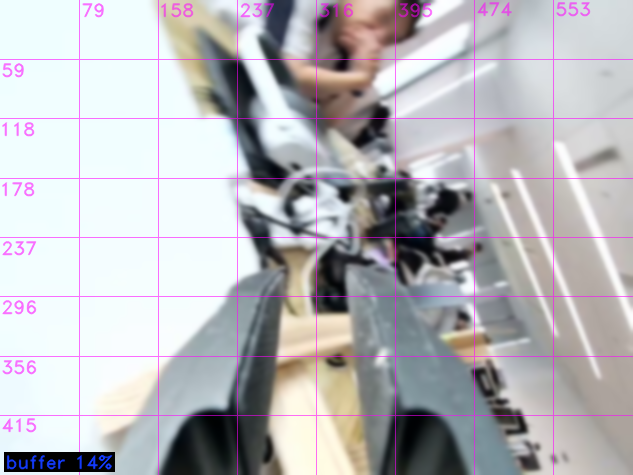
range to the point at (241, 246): 40 cm
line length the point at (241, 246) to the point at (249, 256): 2 cm
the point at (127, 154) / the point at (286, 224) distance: 23 cm
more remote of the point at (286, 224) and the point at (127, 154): the point at (286, 224)
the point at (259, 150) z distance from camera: 53 cm
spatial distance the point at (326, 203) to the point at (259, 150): 15 cm
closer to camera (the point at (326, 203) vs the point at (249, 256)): the point at (249, 256)
